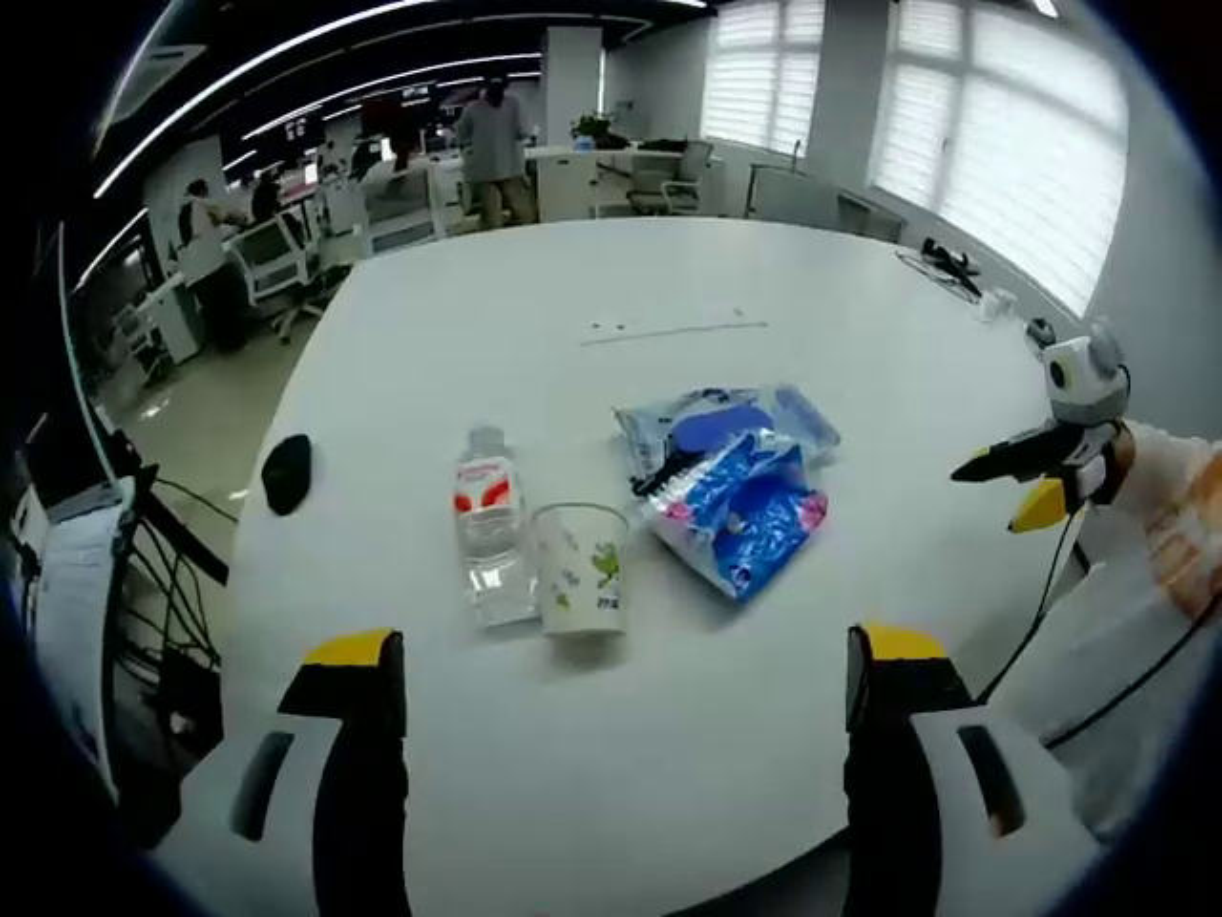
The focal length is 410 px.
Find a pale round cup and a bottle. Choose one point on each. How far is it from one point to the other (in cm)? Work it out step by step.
Pale round cup: at (579, 535), depth ~ 24.9 cm
Bottle: at (489, 507), depth ~ 26.9 cm
Gap across the image ~ 6.7 cm
Depth gap = 26.9 - 24.9 = 2.0 cm
Total distance = sqrt(gap across the image**2 + depth gap**2) = sqrt(6.7**2 + 2.0**2) = 7.0 cm
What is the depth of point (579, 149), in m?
2.588
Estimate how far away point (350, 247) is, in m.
2.790
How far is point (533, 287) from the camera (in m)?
0.622
